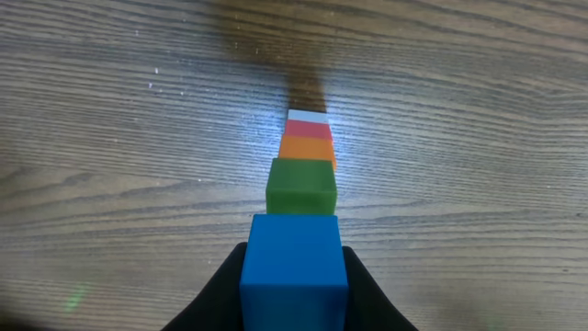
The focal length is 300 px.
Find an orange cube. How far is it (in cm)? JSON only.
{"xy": [299, 147], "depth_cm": 13.5}
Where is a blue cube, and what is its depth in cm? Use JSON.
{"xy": [292, 286], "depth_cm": 7.0}
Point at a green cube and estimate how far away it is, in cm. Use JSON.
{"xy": [300, 189], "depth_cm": 10.6}
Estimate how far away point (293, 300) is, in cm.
7.1
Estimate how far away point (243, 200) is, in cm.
23.2
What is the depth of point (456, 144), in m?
0.208
